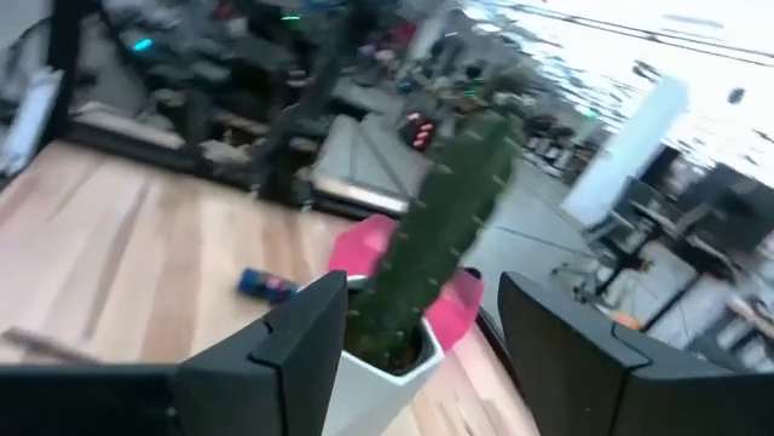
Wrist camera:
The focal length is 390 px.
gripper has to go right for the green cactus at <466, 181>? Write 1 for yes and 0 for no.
1

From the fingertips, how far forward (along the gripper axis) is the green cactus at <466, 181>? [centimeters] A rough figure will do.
20

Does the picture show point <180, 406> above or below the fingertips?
below

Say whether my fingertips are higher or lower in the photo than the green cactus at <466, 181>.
lower

